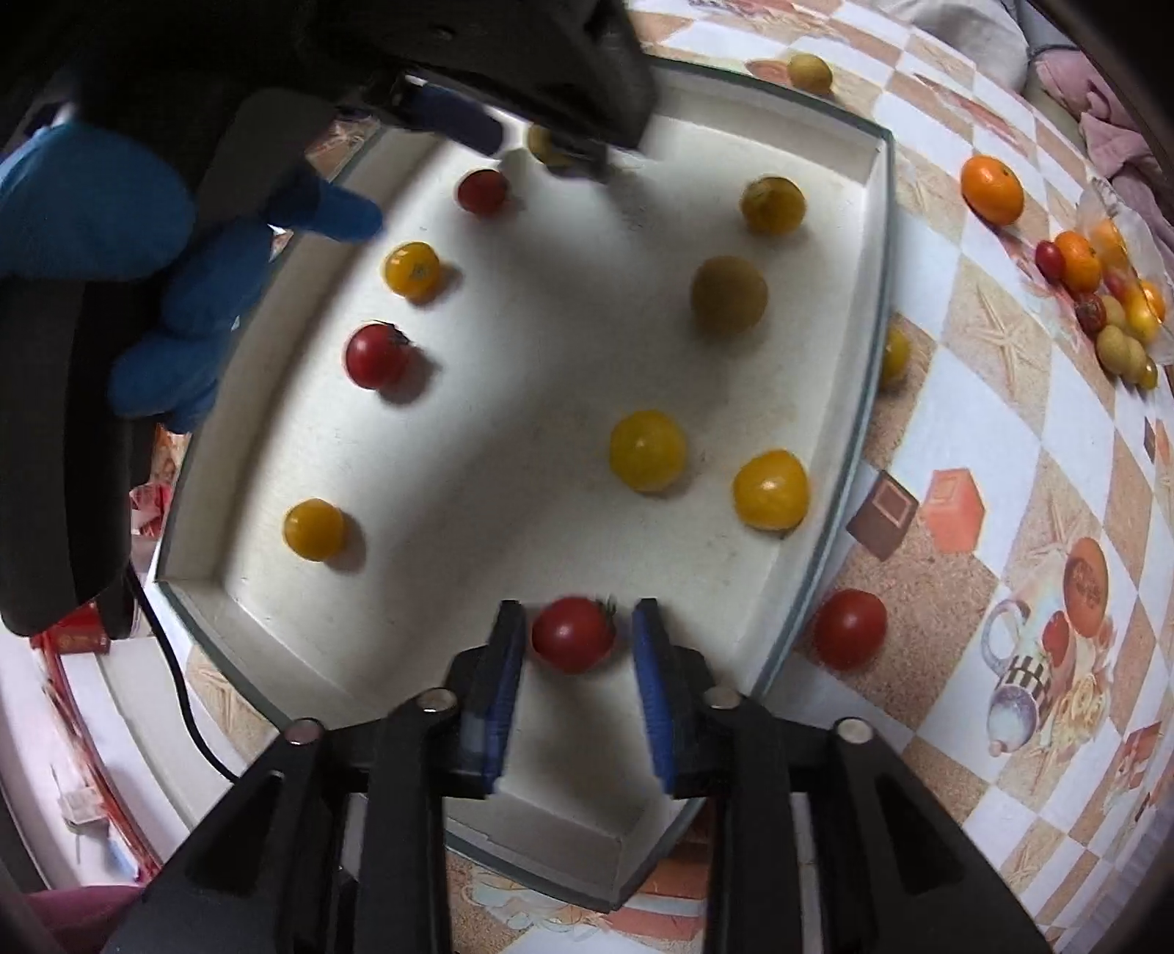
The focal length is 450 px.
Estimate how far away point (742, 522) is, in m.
0.126
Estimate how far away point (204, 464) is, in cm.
13.6
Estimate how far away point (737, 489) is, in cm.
11.6
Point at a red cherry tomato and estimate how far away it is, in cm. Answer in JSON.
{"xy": [572, 634], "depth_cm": 10.8}
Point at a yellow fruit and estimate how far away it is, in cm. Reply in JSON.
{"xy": [772, 494], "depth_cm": 11.0}
